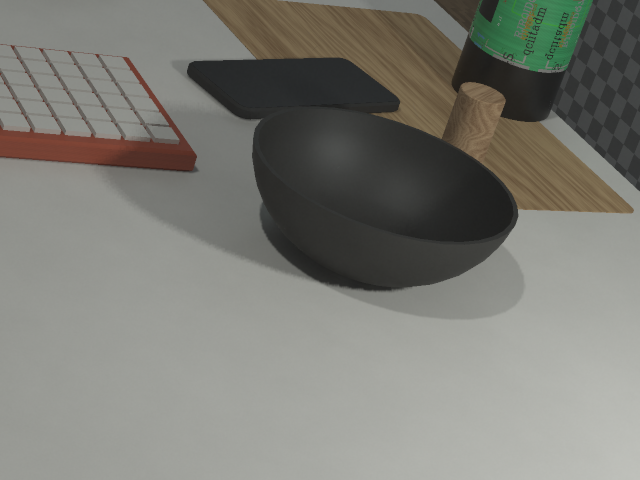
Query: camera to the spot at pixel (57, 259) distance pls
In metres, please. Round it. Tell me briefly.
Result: Around 1.1 meters.
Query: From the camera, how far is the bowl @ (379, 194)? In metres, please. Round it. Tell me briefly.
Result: About 1.2 meters.
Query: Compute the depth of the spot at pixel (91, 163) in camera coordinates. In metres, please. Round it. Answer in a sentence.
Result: It's 1.2 meters away.
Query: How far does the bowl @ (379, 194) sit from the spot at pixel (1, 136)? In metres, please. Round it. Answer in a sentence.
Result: It's about 0.2 meters.
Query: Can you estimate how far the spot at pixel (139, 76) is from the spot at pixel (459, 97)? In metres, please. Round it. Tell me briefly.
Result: About 0.2 meters, straight-line.
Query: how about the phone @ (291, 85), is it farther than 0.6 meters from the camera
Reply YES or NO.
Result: YES
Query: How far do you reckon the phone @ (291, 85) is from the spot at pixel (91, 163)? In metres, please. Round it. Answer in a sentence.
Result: It comes to 0.2 meters.
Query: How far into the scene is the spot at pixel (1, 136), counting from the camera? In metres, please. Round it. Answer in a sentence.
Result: I'd estimate 1.2 meters.
